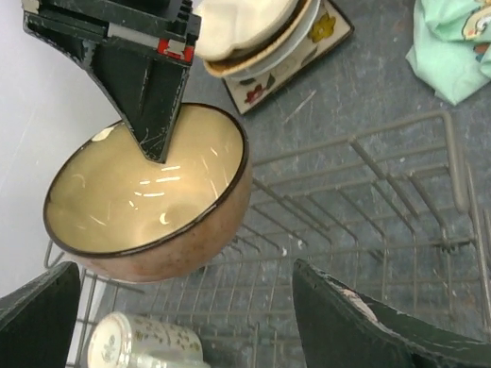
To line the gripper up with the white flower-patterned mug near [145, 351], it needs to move 47 millimetres to the left.
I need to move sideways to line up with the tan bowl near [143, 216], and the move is 31 millimetres to the left.
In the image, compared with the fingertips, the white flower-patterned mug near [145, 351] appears lower.
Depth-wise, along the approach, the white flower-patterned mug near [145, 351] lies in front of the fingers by 95 millimetres.
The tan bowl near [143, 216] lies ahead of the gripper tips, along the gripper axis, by 108 millimetres.
